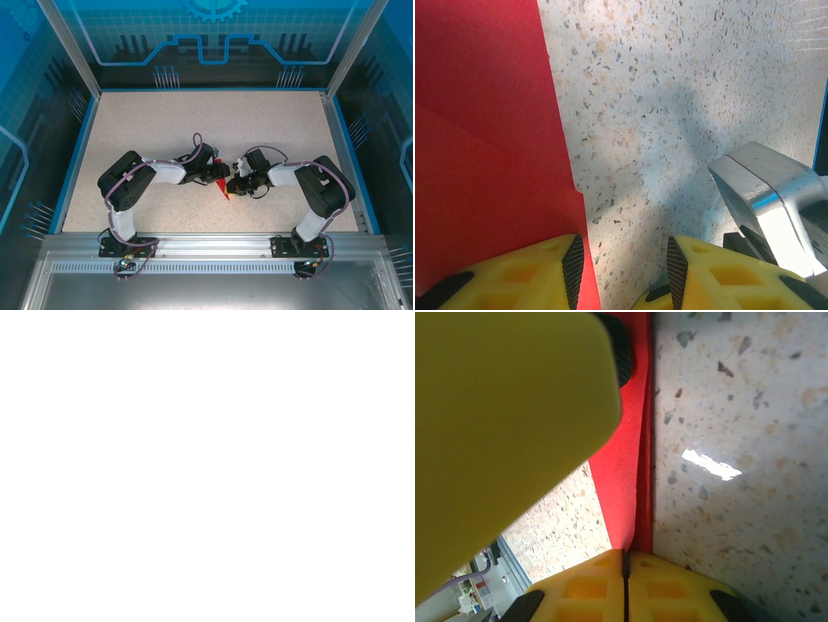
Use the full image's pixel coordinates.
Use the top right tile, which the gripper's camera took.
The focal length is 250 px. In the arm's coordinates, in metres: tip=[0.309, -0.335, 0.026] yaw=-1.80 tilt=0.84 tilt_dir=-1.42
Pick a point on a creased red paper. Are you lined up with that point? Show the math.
Creased red paper: pixel (479, 128)
Going straight down, the gripper lands at: (596, 231)
Offset right in the image ≈ -0.041 m
Offset up in the image ≈ 0.046 m
Image right, in the arm's axes = (cos(yaw), sin(yaw)) = (cos(-1.80), sin(-1.80)) = (-0.227, -0.974)
Image up, in the arm's axes = (-sin(yaw), cos(yaw)) = (0.974, -0.227)
Move = offset right * image right + offset up * image up = -0.041 * (-0.227, -0.974) + 0.046 * (0.974, -0.227) = (0.054, 0.029) m
New position = tip + move = (0.309, -0.335) + (0.054, 0.029) = (0.363, -0.306) m
Length of the move = sqrt(0.054^2 + 0.029^2) = 0.061 m
Lined up (within 0.02 m)? 0.061 >= 0.02, so no
